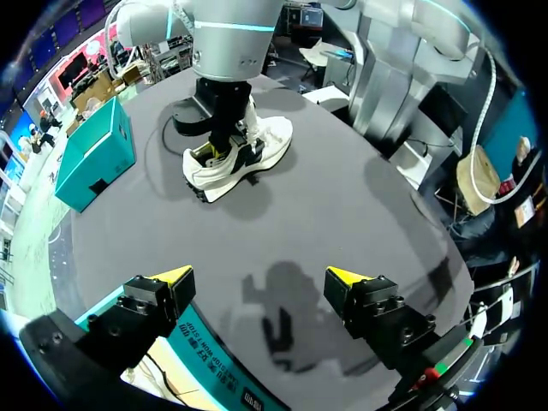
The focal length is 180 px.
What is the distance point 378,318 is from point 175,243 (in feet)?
1.244

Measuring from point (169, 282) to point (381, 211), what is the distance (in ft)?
1.431

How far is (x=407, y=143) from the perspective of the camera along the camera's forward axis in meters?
0.790

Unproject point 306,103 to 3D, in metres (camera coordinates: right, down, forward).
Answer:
(0.131, -0.352, 0.546)

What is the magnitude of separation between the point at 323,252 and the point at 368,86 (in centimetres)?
70.3

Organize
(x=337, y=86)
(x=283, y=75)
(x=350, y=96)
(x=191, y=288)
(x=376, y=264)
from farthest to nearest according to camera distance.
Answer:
1. (x=283, y=75)
2. (x=337, y=86)
3. (x=350, y=96)
4. (x=376, y=264)
5. (x=191, y=288)

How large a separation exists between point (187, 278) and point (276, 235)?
0.272 metres

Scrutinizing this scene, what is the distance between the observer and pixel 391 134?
0.693 meters

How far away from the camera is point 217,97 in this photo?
20.4 cm

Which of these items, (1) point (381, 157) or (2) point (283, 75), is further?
(2) point (283, 75)

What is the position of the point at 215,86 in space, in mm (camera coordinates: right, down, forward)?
(-70, -157, 194)

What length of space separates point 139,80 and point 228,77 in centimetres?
470.6

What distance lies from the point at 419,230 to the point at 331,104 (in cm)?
86.4

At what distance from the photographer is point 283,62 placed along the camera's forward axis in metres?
2.455

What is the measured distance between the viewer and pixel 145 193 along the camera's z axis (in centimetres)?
39.7

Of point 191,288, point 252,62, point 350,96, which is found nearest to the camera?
point 191,288

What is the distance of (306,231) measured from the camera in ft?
1.165

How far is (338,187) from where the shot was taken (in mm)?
398

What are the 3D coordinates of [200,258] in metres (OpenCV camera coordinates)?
(-0.134, 0.105, 0.332)

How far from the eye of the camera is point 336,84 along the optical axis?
1007 mm

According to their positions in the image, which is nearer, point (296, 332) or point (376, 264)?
point (296, 332)

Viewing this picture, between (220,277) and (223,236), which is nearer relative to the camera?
(220,277)

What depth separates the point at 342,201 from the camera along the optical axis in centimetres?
38.3
